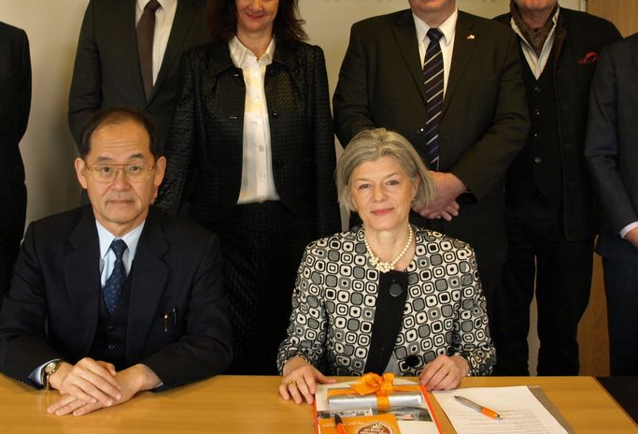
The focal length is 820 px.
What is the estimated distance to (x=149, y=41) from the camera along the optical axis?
3363 millimetres

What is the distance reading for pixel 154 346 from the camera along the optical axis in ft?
6.78

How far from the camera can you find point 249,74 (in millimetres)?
2889

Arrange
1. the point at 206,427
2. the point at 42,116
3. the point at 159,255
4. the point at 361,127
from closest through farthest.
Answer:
1. the point at 206,427
2. the point at 159,255
3. the point at 361,127
4. the point at 42,116

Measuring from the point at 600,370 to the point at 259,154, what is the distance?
2.46 m

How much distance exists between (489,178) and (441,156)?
185 mm

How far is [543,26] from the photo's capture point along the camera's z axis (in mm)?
3159

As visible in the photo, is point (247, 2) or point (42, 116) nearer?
point (247, 2)

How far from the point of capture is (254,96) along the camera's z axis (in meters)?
2.88

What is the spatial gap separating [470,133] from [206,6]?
3.60ft

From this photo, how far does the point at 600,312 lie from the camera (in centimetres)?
430

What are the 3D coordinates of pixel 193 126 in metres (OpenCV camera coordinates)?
(-0.44, -0.32, 2.88)

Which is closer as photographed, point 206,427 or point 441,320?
point 206,427

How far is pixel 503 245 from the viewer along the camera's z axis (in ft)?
9.70

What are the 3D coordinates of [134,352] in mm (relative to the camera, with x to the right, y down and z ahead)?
(-458, 335, 2056)

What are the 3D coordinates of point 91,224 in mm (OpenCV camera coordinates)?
(-589, 18, 2125)

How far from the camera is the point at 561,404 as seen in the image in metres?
1.75

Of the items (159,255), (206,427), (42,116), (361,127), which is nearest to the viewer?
(206,427)

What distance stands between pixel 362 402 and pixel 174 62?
1.99 metres

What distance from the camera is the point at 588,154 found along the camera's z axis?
2894 millimetres

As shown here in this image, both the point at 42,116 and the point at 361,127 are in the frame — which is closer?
the point at 361,127

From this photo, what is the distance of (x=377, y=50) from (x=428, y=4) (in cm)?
24

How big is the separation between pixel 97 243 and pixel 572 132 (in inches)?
72.9
